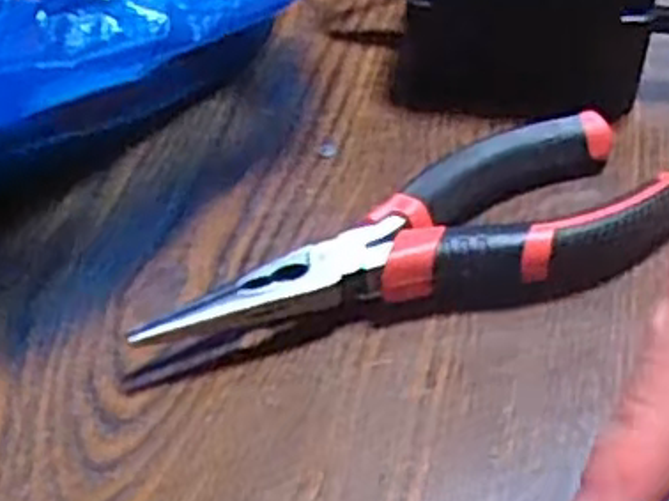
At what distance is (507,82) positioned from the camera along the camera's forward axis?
427mm

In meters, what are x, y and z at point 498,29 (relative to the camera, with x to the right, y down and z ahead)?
(0.063, -0.085, 0.403)

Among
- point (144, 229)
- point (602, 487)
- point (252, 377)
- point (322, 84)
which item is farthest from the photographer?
point (322, 84)

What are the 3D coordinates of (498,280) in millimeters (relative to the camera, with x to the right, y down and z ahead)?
(44, 8, 283)

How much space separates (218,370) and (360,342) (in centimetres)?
3.8

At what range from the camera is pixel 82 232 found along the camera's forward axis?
31.3cm

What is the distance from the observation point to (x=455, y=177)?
0.311 metres

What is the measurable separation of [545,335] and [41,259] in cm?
14.6

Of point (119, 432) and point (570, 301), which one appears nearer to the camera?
point (119, 432)

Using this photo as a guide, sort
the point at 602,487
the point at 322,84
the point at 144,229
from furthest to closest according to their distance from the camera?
1. the point at 322,84
2. the point at 144,229
3. the point at 602,487

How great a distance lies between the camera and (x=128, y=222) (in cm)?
31.6

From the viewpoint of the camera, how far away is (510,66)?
0.420 m

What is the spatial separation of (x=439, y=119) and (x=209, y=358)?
12.1cm

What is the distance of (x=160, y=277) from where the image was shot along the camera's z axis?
0.298 metres

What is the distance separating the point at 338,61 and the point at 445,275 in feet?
0.405

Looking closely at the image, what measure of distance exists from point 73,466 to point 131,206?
0.096 metres

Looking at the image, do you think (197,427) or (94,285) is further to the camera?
(94,285)

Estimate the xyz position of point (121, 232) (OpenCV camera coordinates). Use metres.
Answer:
(-0.065, -0.005, 0.313)

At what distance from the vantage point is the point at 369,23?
392mm

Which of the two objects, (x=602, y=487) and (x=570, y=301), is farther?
(x=570, y=301)

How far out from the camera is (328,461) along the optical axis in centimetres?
25.3

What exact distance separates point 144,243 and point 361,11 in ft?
0.467

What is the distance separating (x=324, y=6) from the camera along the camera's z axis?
39.9cm
